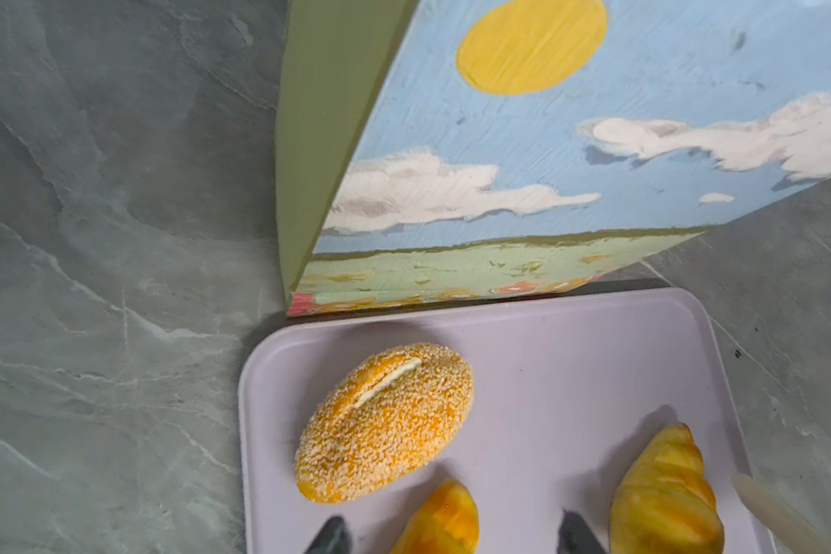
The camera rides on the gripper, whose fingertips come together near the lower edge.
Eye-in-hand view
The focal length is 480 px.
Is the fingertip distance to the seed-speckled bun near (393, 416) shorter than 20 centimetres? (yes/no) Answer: yes
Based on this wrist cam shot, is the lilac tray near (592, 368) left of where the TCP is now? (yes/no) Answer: no
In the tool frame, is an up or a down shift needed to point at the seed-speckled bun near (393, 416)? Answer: down
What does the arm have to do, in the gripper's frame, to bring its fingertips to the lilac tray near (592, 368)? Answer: 10.8 centimetres right, 14.4 centimetres down and 23.7 centimetres forward
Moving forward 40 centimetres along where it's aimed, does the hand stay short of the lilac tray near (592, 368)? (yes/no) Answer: no
